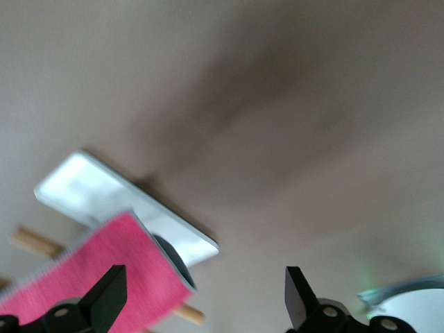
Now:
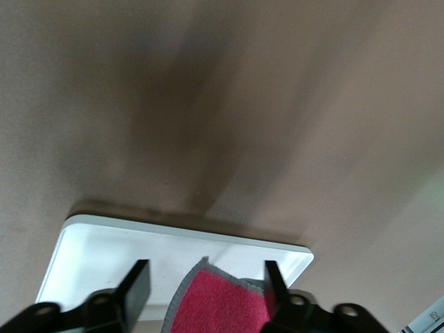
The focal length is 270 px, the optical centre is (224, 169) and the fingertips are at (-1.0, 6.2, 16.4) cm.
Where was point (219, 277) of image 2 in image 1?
[137, 225]
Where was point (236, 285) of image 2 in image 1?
[147, 236]
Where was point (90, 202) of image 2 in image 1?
[93, 147]
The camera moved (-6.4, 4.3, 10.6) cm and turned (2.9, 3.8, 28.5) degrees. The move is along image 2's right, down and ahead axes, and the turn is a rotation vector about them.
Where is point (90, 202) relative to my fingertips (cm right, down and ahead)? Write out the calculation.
Same point in image 1: (93, 147)
Lens distortion: small
Corrected for the turn = (93, 147) rotated by (-2.9, -3.8, -28.5) degrees = (79, 232)
Disparity in y = 232 - 202 = 30 px
Pixels from centre = 232 - 169 = 63 px
Depth = (focal length × move down - pixels from centre × move ahead) / disparity = (270 × 4.3 - 63 × 10.6) / 30 = (1161 - 667.8) / 30 = 493.2 / 30 = 16.4 cm
Right of the camera = (x - centre x) × depth / focal length = (90 - 224) × 16.4 / 270 = -8.1 cm
Down from the camera = (y - centre y) × depth / focal length = (202 - 169) × 16.4 / 270 = 2.0 cm
From the fingertips = (right, down, depth) - fingertips = (-8.1, 2.0, 16.4) - (-1.0, 6.2, 16.4) = (-7.1, -4.2, 0.0) cm
Between the fingers? no
